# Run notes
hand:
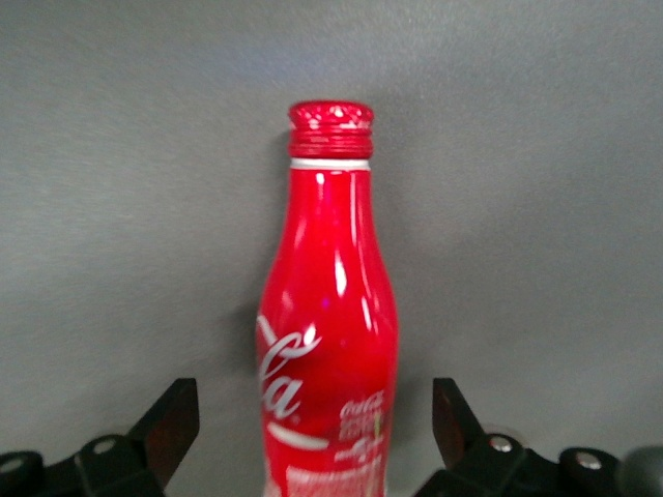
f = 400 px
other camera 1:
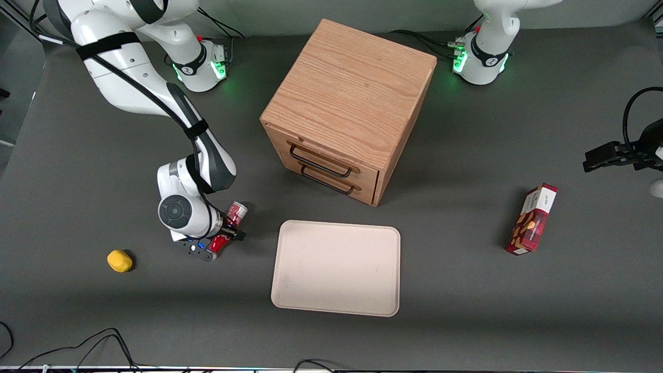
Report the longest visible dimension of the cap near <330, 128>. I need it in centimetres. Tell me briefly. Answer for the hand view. 2.5 centimetres, roughly.
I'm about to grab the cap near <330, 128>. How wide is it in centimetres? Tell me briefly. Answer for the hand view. Maybe 1.7 centimetres.
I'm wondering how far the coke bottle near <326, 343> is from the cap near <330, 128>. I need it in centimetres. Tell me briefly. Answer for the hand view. That's roughly 6.3 centimetres.
